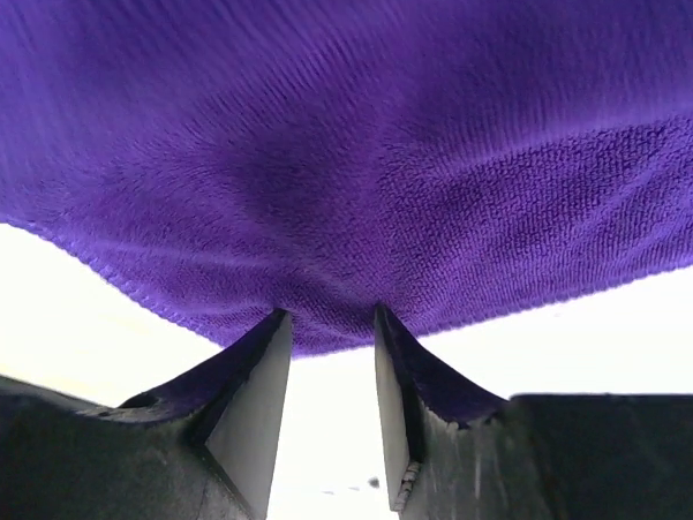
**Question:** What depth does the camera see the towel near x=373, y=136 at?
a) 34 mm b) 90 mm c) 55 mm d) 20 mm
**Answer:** b

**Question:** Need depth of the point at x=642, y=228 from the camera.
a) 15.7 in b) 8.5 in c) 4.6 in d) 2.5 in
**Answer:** c

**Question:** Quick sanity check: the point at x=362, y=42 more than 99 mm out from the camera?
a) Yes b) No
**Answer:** b

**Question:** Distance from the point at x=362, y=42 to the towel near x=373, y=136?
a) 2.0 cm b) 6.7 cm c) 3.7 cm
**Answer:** a

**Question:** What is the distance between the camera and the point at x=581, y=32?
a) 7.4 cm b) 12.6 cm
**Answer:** a

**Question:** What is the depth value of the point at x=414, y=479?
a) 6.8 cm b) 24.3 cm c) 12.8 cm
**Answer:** a

